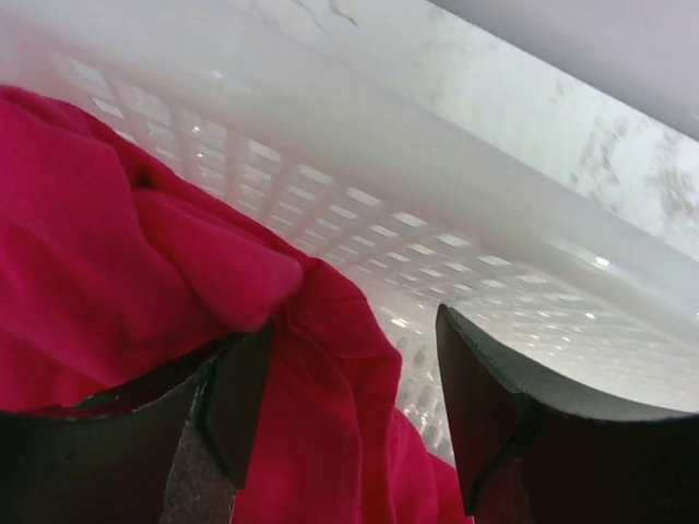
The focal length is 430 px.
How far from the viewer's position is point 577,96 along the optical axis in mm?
188

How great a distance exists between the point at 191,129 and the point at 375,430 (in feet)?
0.41

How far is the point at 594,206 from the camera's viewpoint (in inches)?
7.74

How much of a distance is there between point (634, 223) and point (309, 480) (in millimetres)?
185

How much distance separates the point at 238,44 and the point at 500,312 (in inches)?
6.08

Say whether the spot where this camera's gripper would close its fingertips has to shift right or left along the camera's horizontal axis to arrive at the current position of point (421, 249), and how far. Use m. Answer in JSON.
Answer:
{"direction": "right", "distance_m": 0.029}

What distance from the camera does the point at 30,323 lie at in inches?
4.09

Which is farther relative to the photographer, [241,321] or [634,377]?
[634,377]

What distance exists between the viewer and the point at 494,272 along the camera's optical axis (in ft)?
0.62

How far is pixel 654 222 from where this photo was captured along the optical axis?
205mm

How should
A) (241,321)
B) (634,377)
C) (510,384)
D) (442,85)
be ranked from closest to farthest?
(510,384), (241,321), (442,85), (634,377)

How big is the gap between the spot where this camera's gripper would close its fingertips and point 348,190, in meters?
0.05

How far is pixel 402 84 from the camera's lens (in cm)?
17.1

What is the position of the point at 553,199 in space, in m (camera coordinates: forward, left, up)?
(0.191, -0.089, 0.029)

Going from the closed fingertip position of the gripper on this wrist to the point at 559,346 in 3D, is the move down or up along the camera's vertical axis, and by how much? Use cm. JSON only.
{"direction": "down", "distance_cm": 2.1}

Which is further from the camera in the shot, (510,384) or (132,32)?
(132,32)

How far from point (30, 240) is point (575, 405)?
0.12 meters

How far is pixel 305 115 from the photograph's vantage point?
162 mm

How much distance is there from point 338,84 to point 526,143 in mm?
86

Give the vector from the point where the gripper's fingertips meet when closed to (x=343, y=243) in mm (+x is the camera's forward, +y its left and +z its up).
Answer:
(28, 3, 27)

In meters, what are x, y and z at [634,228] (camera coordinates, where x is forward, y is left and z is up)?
(0.203, -0.133, 0.017)

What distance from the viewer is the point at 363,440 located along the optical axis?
139 mm

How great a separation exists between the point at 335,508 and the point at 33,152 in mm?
125

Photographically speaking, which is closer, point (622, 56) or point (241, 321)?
point (241, 321)

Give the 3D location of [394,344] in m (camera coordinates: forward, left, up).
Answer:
(0.185, -0.017, -0.035)

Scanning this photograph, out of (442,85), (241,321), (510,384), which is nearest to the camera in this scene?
(510,384)

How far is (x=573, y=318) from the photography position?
20.1cm
